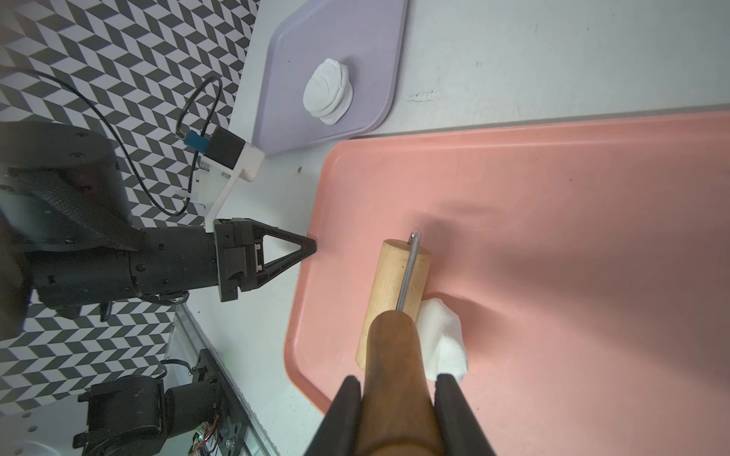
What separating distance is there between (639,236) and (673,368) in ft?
0.215

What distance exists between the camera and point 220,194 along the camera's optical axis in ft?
0.841

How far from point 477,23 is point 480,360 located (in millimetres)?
269

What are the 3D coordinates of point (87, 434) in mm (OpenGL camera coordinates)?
(-349, -218, -304)

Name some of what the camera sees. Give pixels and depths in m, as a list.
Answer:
- wooden rolling pin [394,292]: 0.174 m
- dumpling wrappers [327,91]: 0.307 m
- dough [442,344]: 0.173 m

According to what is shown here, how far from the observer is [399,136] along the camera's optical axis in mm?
253

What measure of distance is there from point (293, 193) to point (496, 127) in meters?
0.266

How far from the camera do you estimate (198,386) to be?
0.400 metres

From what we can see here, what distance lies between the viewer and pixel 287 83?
1.380ft

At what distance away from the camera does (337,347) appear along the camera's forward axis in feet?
0.885

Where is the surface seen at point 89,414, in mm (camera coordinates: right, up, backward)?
(-354, -201, -311)

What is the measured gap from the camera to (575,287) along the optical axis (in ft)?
0.520

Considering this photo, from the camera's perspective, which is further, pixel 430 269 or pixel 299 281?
pixel 299 281

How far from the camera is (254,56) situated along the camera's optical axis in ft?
1.792

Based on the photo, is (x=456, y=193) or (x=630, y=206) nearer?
(x=630, y=206)

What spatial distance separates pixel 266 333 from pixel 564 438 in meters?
0.342

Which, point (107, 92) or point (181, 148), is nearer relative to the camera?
point (107, 92)

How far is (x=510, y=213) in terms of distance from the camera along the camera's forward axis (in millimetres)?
186
